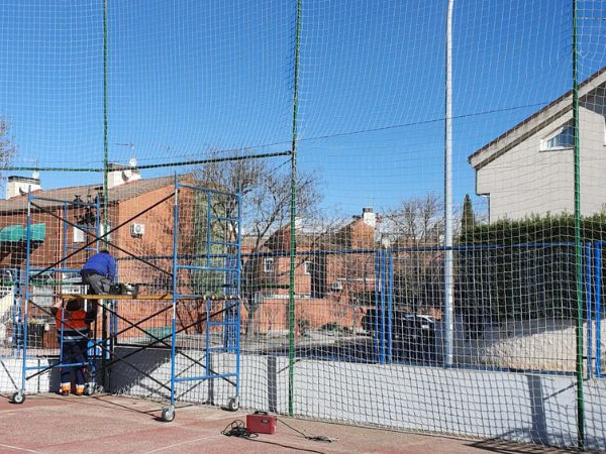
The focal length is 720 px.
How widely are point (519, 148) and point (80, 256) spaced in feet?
42.8

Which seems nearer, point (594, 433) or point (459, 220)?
point (594, 433)

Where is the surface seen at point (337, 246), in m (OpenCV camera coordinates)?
(0.72, 0.41, 15.06)

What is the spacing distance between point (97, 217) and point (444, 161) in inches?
234

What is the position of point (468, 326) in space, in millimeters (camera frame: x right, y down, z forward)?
(2346, 1416, 10397)

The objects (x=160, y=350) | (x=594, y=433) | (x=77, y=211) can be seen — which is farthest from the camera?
(x=77, y=211)

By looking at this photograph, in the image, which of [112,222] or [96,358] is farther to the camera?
[112,222]

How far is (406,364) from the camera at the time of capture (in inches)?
358

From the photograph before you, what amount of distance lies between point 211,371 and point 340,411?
2111 mm

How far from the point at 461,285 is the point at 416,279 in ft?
2.15

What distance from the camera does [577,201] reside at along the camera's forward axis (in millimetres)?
7823

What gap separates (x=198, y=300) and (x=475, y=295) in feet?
13.8

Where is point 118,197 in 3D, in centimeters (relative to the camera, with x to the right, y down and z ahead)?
(-615, -99, 2383)

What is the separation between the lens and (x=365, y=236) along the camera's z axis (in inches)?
503

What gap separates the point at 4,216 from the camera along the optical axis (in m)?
20.8

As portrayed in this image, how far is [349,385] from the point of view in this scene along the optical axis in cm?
940

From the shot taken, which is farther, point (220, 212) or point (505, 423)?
point (220, 212)

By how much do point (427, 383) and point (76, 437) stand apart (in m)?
4.18

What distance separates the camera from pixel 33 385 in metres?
11.8

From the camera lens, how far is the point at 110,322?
12.0 metres

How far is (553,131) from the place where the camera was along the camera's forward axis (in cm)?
905

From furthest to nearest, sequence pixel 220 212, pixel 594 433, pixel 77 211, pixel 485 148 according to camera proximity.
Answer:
pixel 220 212 → pixel 77 211 → pixel 485 148 → pixel 594 433

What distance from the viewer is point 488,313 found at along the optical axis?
35.4 ft
